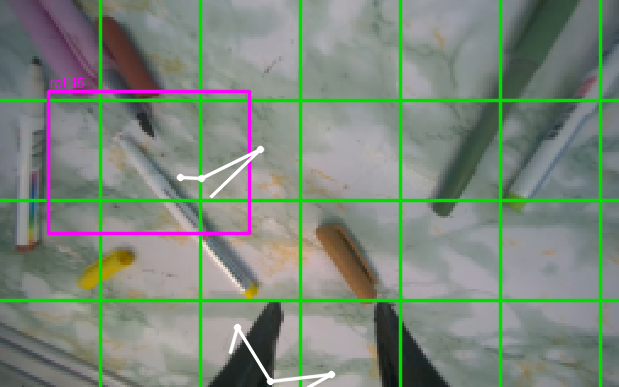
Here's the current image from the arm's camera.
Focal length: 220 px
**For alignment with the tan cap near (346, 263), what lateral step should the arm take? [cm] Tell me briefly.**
Around 1.4 cm right.

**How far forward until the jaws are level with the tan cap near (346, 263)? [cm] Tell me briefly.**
Close to 4.0 cm.

